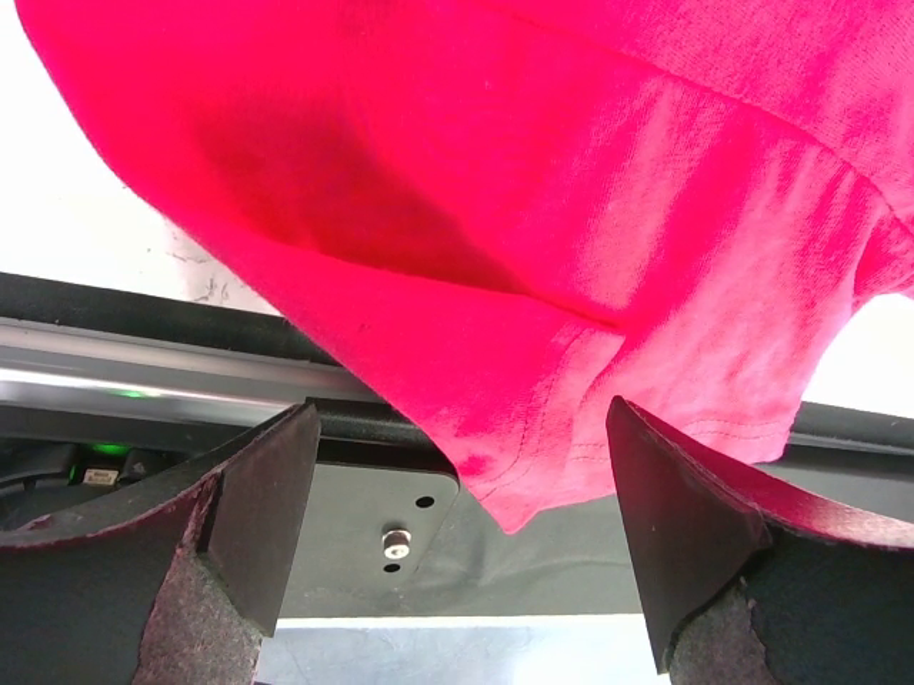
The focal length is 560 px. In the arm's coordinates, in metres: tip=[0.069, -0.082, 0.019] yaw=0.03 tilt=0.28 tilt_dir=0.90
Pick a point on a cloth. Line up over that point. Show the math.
Cloth: at (531, 210)
Going straight down, the gripper lands at: (456, 404)
Error right in the picture ≈ 0.021 m
Error up in the picture ≈ 0.051 m
Picture right, in the arm's axes = (cos(yaw), sin(yaw)) = (cos(0.03), sin(0.03)) = (1.000, 0.030)
Picture up, in the arm's axes = (-sin(yaw), cos(yaw)) = (-0.030, 1.000)
Move = error right × picture right + error up × picture up = 0.021 × (1.000, 0.030) + 0.051 × (-0.030, 1.000) = (0.019, 0.052) m
Target = tip + move = (0.069, -0.082) + (0.019, 0.052) = (0.088, -0.030) m
Distance to move = √(0.019² + 0.052²) = 0.055 m
Lined up to begin with (within 0.02 m)? 0.055 ≥ 0.02, so no
